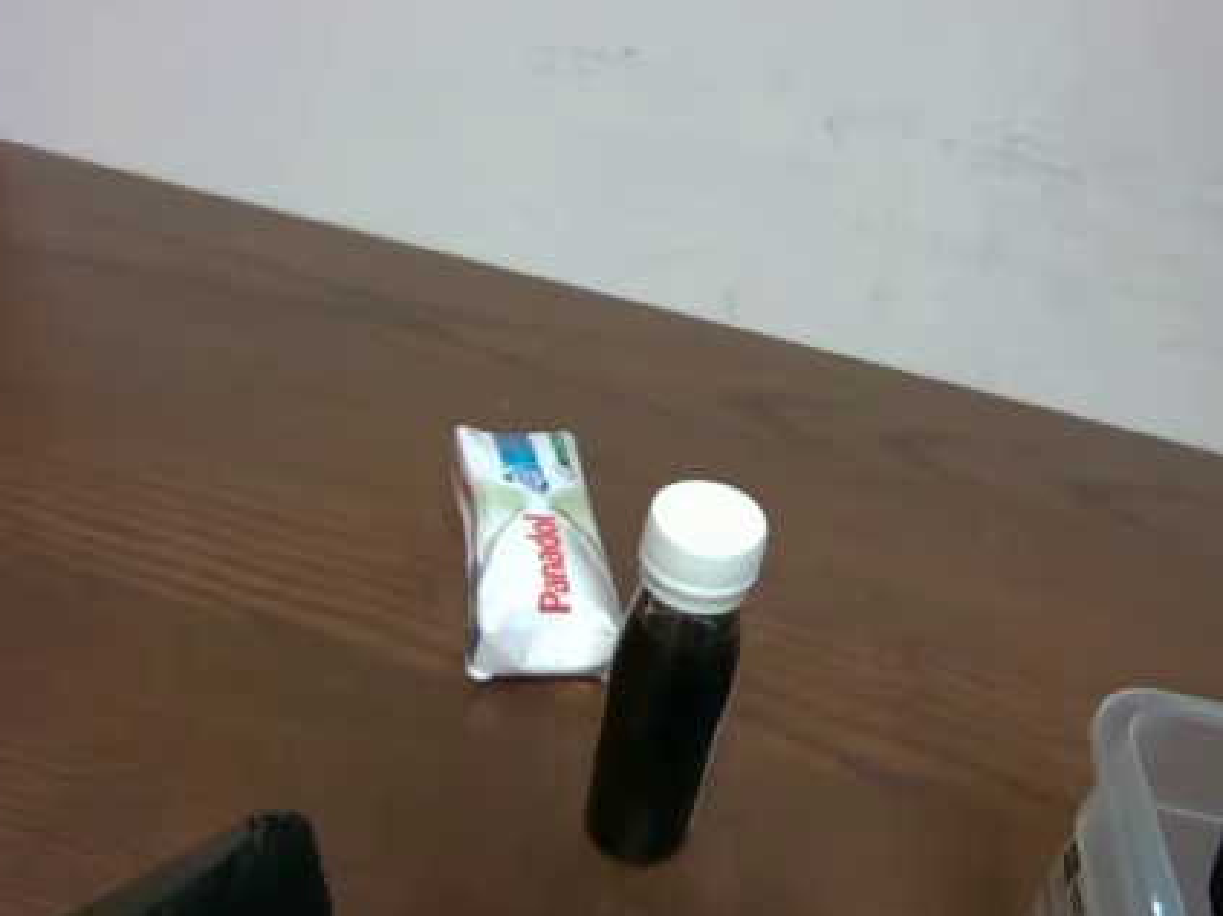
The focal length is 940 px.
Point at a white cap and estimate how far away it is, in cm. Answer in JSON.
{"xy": [704, 530], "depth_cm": 22.2}
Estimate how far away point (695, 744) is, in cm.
25.0
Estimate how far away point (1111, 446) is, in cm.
58.2
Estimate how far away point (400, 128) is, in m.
0.56
